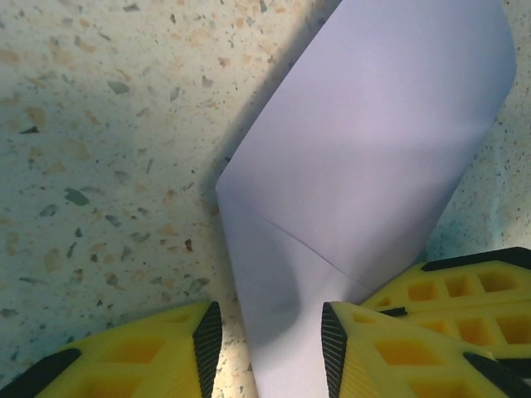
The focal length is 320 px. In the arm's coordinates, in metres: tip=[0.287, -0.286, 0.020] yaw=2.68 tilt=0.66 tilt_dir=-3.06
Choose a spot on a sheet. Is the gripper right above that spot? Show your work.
Sheet: at (373, 149)
Going straight down, the gripper lands at: (254, 305)
Offset right in the picture ~ 0.049 m
Offset up in the picture ~ 0.048 m
Picture right, in the arm's axes = (cos(yaw), sin(yaw)) = (cos(2.68), sin(2.68)) = (-0.895, 0.445)
Picture up, in the arm's axes = (-sin(yaw), cos(yaw)) = (-0.445, -0.895)
Move = offset right * picture right + offset up * picture up = 0.049 * (-0.895, 0.445) + 0.048 * (-0.445, -0.895) = (-0.065, -0.021) m
New position = tip + move = (0.287, -0.286) + (-0.065, -0.021) = (0.222, -0.307) m
Distance to move = sqrt((-0.065)**2 + (-0.021)**2) = 0.068 m
Lined up (within 0.02 m)? 0.068 >= 0.02, so no
